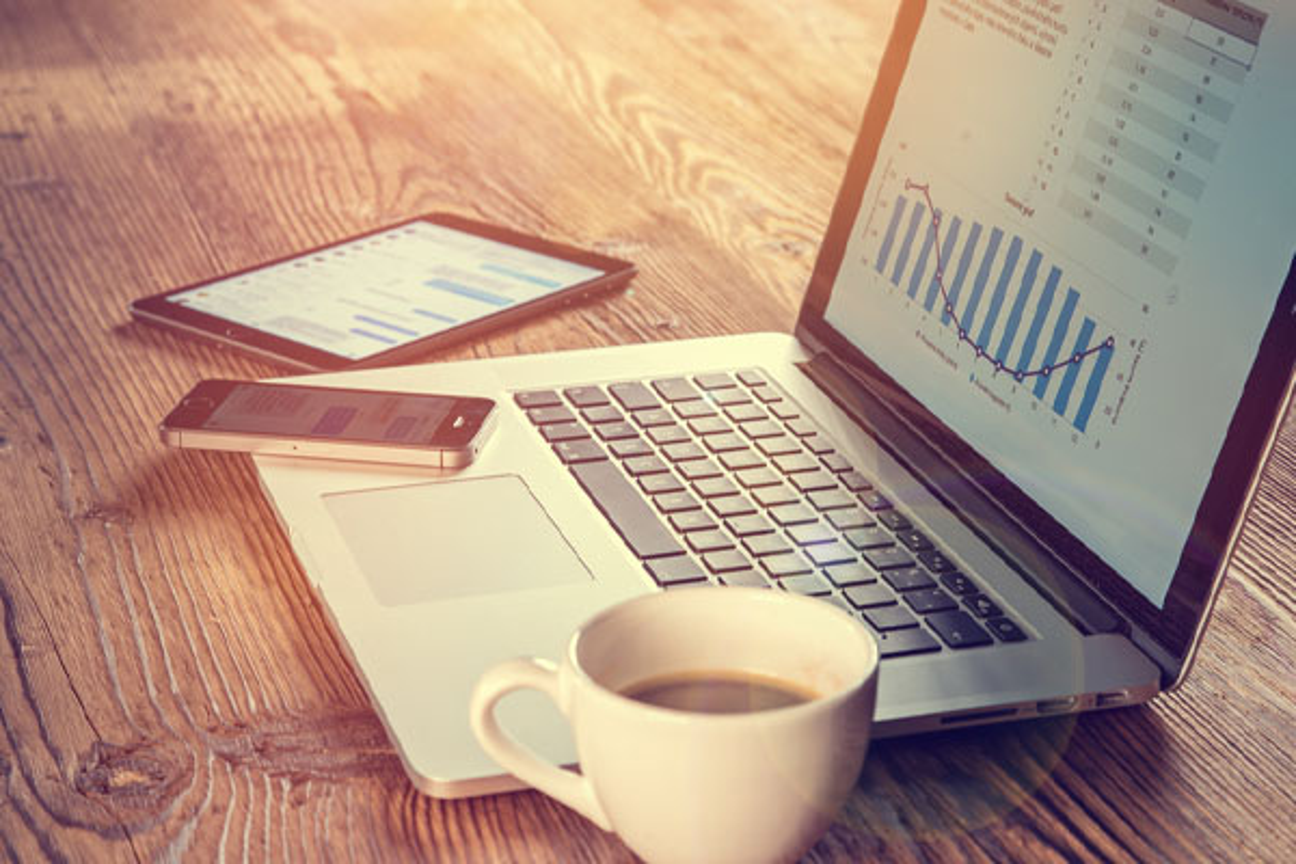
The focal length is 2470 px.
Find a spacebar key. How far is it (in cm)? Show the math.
Pixel: (627, 510)
Edges: (584, 465), (668, 554)
Size in the image = sqrt((668 - 584)^2 + (554 - 465)^2) = 122 px
Physical size: about 4.5 cm
Depth = focal length * physical size / size in the image = 2470 * 4.5 / 122 = 91.1 cm
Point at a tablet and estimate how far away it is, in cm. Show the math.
Pixel: (385, 292)
Edges: (135, 314), (627, 262)
Size in the image = sqrt((627 - 135)^2 + (314 - 262)^2) = 495 px
Physical size: about 22.8 cm
Depth = focal length * physical size / size in the image = 2470 * 22.8 / 495 = 113.8 cm
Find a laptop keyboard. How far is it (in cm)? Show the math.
Pixel: (757, 504)
Edges: (523, 392), (1024, 638)
Size in the image = sqrt((1024 - 523)^2 + (638 - 392)^2) = 558 px
Physical size: about 20.9 cm
Depth = focal length * physical size / size in the image = 2470 * 20.9 / 558 = 92.5 cm
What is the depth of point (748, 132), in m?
1.421
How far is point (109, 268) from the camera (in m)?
1.176
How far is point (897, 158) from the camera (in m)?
1.022
